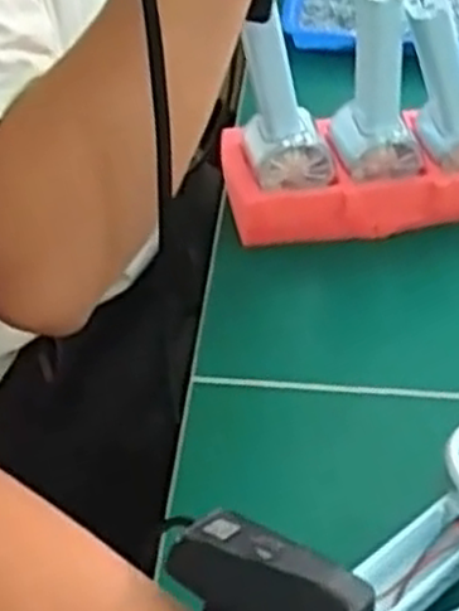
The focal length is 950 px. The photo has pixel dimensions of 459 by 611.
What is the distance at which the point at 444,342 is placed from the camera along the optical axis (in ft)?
2.074

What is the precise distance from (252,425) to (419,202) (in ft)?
0.669

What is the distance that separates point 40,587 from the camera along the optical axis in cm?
35.2

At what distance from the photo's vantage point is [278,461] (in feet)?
1.830

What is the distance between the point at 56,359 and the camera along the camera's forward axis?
0.722 metres

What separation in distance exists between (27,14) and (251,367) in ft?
0.778

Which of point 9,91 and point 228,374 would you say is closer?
point 9,91

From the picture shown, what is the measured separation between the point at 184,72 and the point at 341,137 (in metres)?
0.231

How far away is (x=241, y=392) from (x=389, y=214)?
17.9 cm

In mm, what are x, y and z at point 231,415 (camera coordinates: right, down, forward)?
(2, 64, 568)

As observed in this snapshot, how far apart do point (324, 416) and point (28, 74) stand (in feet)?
0.826

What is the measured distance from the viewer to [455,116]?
656mm

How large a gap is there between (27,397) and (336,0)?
497 millimetres

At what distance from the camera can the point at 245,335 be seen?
1.949 feet

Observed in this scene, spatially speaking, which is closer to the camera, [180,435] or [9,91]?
[9,91]

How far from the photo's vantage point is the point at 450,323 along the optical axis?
0.640 m

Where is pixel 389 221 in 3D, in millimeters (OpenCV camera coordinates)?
(113, -60, 665)

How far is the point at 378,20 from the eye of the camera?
59.9 centimetres

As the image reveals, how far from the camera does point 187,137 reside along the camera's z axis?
0.495m

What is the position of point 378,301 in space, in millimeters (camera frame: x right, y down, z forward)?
(101, -3, 638)
